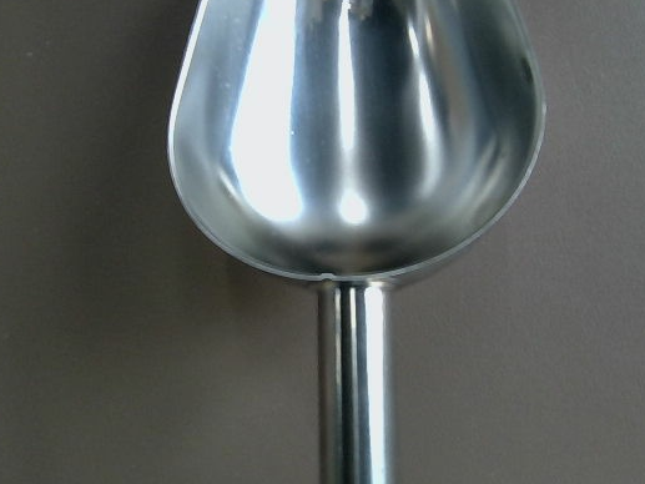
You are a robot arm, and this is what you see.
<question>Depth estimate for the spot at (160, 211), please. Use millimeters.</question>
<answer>roughly 216 mm</answer>
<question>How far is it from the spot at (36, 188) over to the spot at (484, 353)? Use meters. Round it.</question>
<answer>roughly 0.18 m</answer>
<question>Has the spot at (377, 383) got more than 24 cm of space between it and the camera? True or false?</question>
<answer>false</answer>
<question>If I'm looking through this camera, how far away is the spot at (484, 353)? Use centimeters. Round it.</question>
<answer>roughly 21 cm</answer>
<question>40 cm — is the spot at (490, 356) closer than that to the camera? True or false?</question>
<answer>true</answer>
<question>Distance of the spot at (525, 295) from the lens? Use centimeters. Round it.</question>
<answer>roughly 20 cm</answer>
